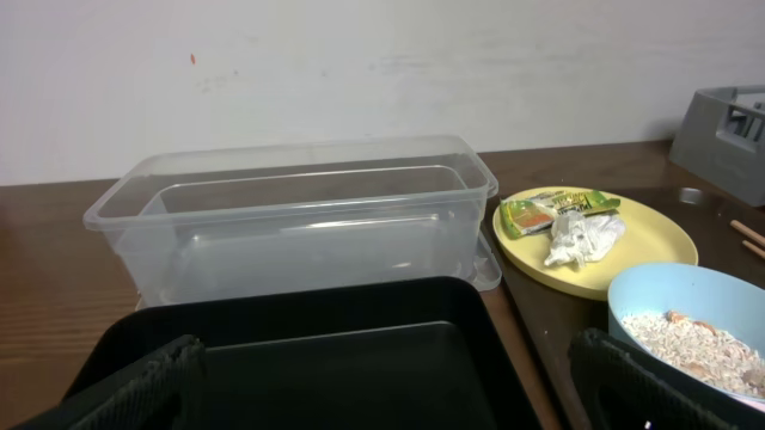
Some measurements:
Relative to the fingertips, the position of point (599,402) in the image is lower.
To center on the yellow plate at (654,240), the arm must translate right.
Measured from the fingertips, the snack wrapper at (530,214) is 14 inches away.
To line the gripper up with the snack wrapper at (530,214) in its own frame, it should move 6 inches right and 4 inches down.
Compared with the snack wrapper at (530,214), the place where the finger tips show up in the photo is lower.
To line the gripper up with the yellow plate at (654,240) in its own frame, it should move 11 inches right and 5 inches down.
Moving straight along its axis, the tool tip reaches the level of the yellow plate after 11 inches.
